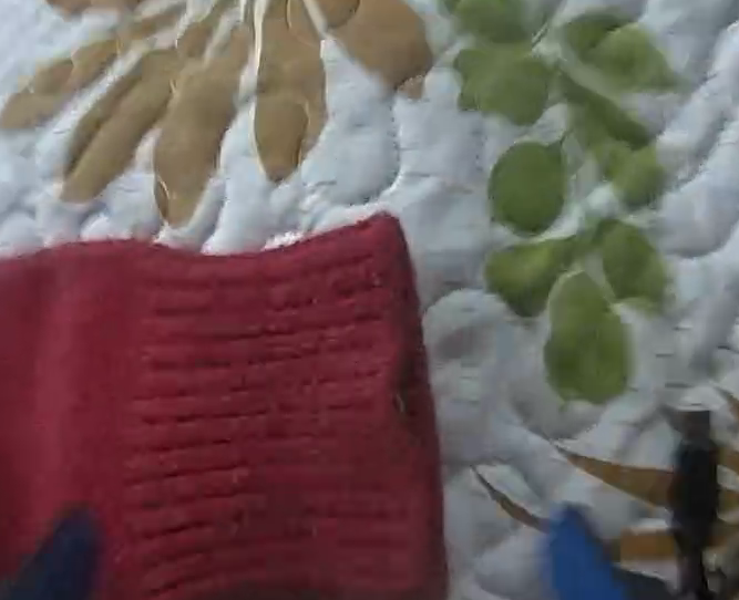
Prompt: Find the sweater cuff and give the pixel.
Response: <285, 412>

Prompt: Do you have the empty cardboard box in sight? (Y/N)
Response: N

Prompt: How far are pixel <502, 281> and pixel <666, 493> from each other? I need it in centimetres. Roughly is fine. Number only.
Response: 5

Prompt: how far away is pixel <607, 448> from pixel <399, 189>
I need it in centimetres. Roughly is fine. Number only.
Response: 7

